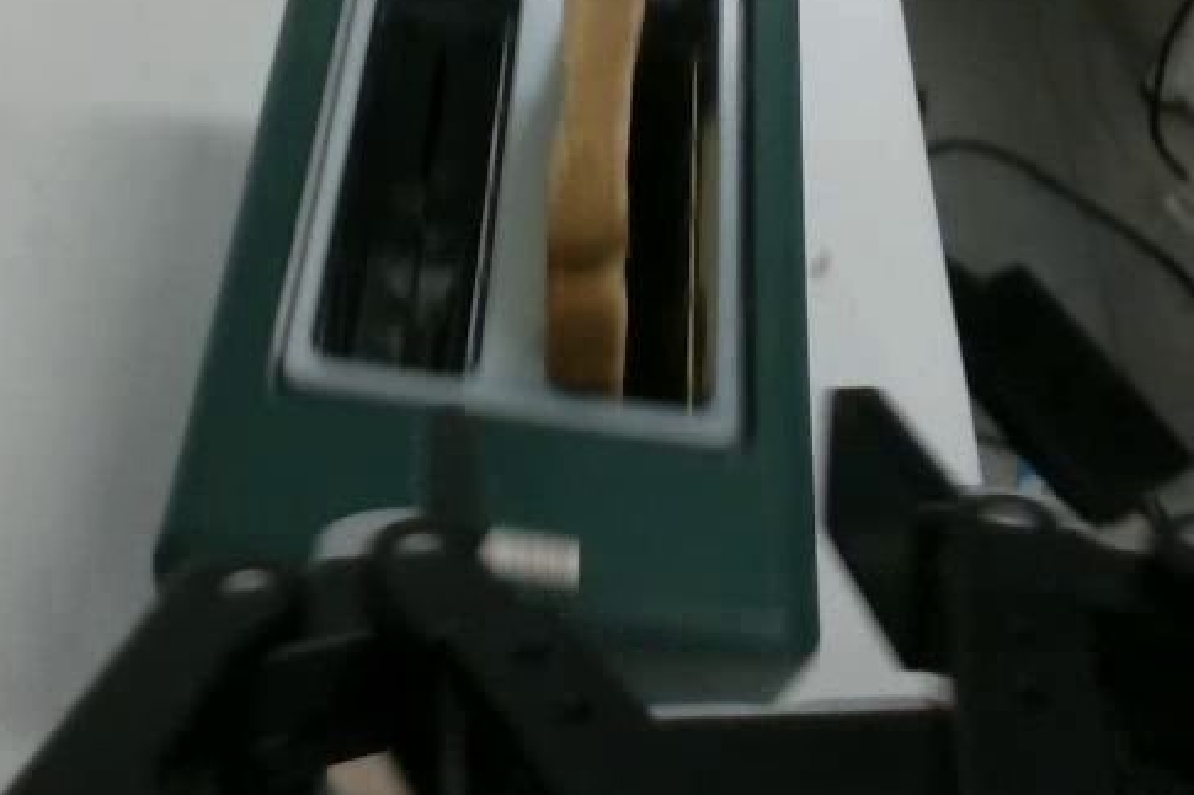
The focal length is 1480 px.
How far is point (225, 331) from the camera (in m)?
0.30
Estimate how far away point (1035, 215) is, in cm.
127.0
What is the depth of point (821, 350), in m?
0.48
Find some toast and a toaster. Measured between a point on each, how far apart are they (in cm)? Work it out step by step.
Toast: at (599, 151), depth ≈ 27.0 cm
Toaster: at (528, 200), depth ≈ 31.9 cm
Difference in the image plane ≈ 1.1 cm
Depth difference = 31.9 − 27.0 = 4.9 cm
Distance = √(difference in the image plane² + depth difference²) = √(1.1² + 4.9²) = 5.0 cm
